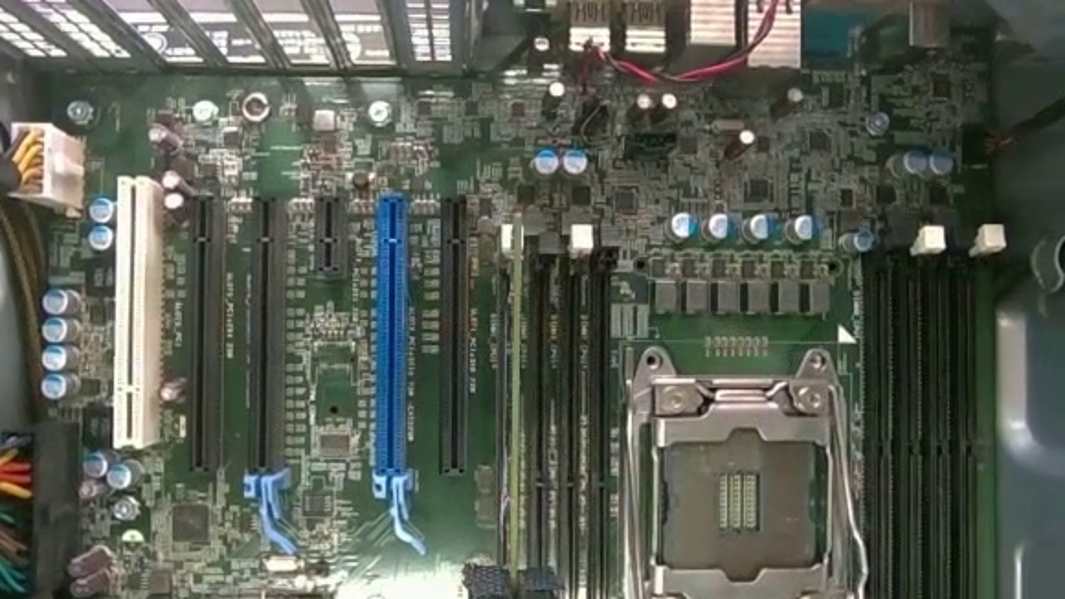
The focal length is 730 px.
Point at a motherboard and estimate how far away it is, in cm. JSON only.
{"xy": [590, 326], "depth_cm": 24.4}
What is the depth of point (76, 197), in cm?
23.7
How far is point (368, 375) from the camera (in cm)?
24.4
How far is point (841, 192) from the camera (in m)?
0.248
